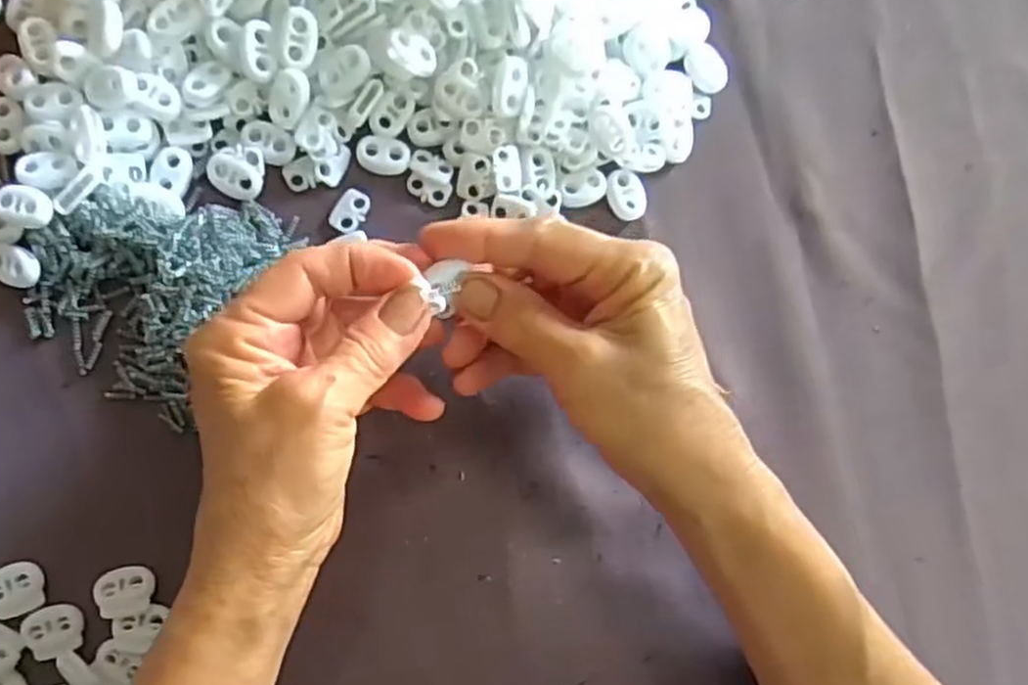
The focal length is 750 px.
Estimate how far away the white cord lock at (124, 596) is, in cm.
28.8
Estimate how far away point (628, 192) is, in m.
0.322
